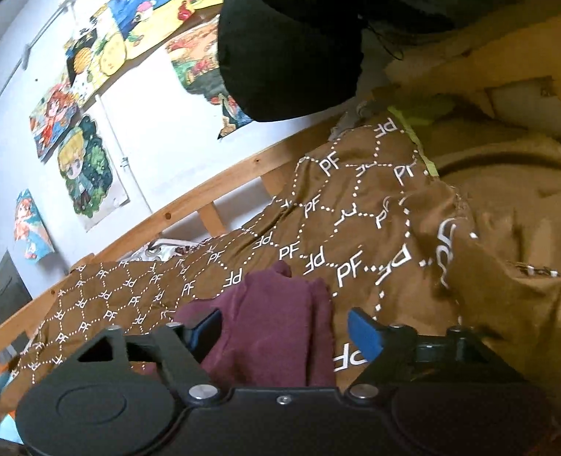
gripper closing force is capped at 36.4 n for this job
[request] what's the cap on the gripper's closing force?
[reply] the closing force is capped at 36.4 n.
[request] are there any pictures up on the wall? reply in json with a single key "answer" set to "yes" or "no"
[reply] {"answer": "yes"}
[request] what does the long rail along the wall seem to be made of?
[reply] wood
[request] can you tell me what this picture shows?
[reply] a gripper's dark jaws with blue tips face a bunched maroon cloth, with a brown patterned fabric draped behind it and colourful pictures on a white wall.
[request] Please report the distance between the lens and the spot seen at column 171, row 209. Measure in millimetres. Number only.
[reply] 705
